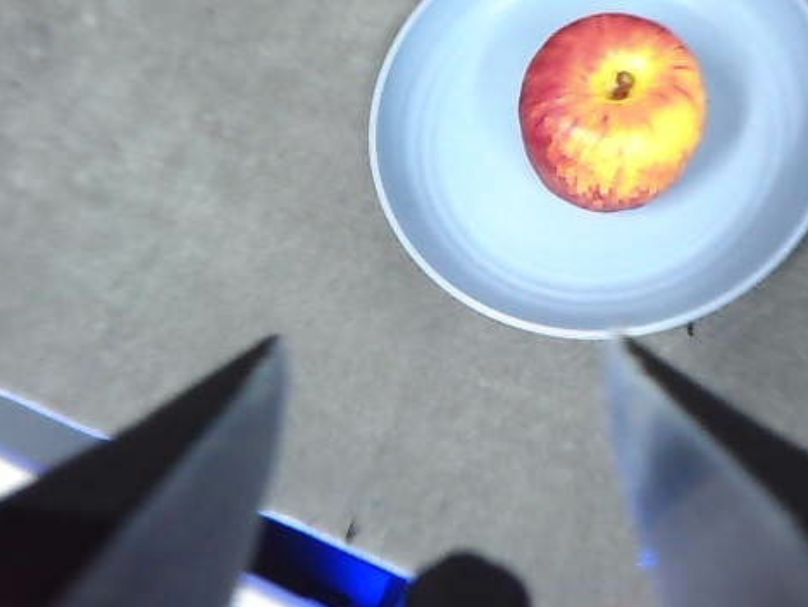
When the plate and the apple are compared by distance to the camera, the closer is the apple.
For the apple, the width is 6.9 cm.
